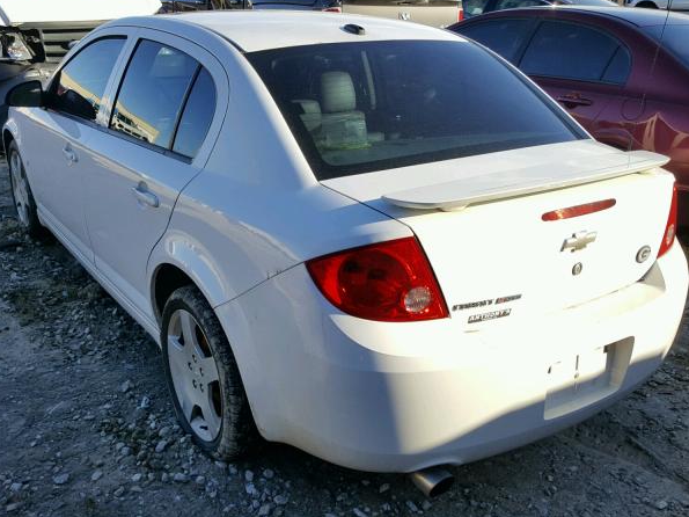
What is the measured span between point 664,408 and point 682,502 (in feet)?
2.13

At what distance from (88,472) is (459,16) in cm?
761

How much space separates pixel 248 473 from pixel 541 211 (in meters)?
1.45

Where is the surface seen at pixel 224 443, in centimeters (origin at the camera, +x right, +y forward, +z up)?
(-44, 269, -67)

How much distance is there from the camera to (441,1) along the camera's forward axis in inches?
350

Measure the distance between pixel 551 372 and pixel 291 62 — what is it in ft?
4.82

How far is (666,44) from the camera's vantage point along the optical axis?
4699 mm

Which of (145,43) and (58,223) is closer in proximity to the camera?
(145,43)

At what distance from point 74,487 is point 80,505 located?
0.39ft

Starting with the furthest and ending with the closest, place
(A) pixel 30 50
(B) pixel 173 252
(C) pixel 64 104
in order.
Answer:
(A) pixel 30 50, (C) pixel 64 104, (B) pixel 173 252

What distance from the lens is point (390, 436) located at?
82.9 inches

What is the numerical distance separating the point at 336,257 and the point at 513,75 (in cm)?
160

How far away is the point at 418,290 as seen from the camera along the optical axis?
6.81 feet

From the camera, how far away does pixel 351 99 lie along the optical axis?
9.03ft

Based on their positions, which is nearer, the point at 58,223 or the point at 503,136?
the point at 503,136

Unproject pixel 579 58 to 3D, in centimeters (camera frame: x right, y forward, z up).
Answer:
(165, 518, 140)

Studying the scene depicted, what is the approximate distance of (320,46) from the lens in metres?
2.90

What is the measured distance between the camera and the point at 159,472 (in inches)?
110

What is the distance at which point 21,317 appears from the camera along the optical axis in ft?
13.4

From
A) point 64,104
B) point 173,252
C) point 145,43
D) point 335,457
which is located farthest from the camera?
point 64,104

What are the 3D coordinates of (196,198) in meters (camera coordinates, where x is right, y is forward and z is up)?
(-0.52, 2.60, 0.21)

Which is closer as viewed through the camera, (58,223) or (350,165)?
(350,165)

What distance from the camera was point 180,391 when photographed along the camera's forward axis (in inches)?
118
